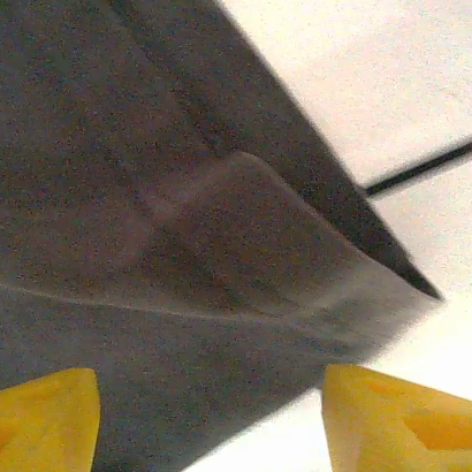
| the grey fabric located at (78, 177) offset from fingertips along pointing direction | 4.7 centimetres. |
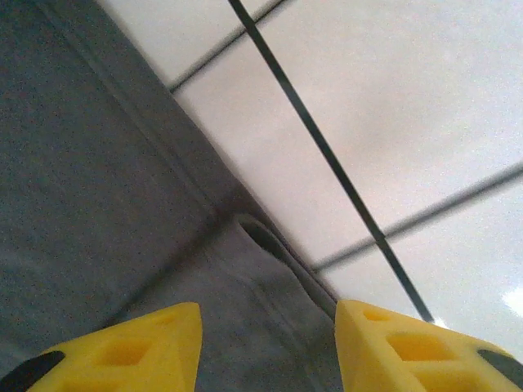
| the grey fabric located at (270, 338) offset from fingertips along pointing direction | 4.1 centimetres. |
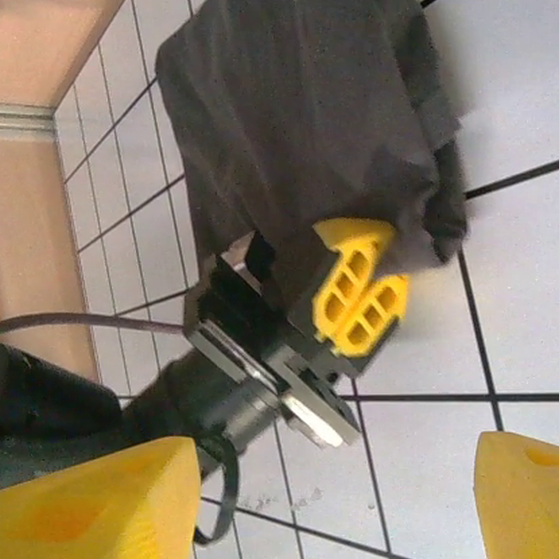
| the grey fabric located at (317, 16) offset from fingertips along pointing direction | 20.9 centimetres. |
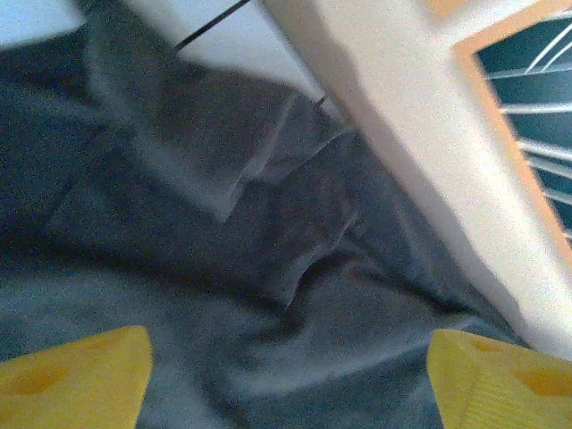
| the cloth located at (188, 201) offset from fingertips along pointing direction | 14.2 centimetres. |
